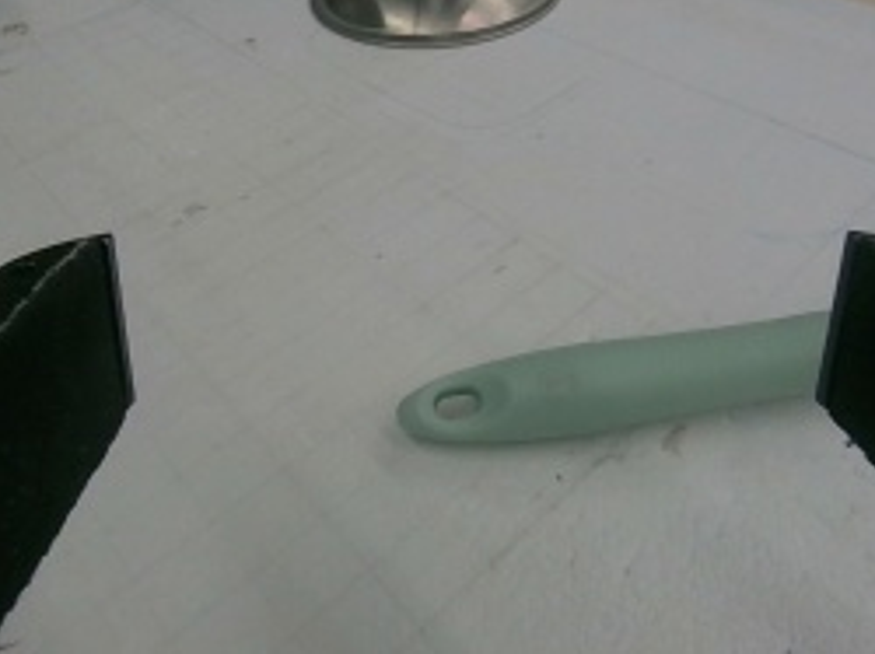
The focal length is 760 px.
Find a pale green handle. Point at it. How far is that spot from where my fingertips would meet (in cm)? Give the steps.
Where the fingertips would meet: pixel (451, 277), depth ≈ 11.2 cm
Pale green handle: pixel (579, 389), depth ≈ 20.5 cm
Forward = object depth - fingertip depth = 20.5 - 11.2 = 9.3 cm
Right of the fingertips ≈ 4.2 cm
Down from the fingertips ≈ 3.6 cm
Distance = sqrt(forward^2 + right^2 + down^2) = sqrt(9.3^2 + 4.2^2 + 3.6^2) = 10.8 cm
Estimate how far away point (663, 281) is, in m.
0.257
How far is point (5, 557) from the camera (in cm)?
6.6
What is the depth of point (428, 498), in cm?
20.6
